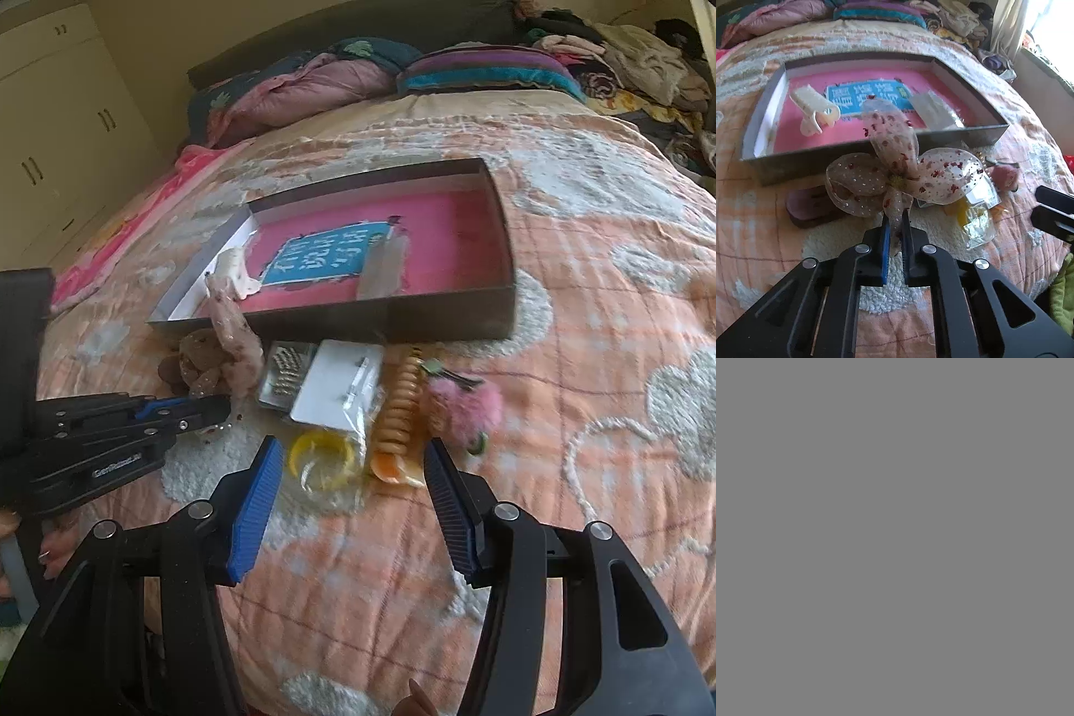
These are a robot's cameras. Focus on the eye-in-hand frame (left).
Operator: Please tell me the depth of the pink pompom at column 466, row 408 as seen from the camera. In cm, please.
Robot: 14.9 cm
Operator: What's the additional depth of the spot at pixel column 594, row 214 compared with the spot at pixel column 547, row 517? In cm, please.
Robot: 11.8 cm
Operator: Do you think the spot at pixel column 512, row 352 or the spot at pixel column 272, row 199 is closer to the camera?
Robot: the spot at pixel column 512, row 352
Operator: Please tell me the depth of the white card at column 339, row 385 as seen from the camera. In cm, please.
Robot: 18.6 cm
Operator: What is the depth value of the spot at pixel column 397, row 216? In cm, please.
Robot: 32.0 cm
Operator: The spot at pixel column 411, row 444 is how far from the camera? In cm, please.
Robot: 17.0 cm
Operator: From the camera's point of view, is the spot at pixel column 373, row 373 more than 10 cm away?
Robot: yep
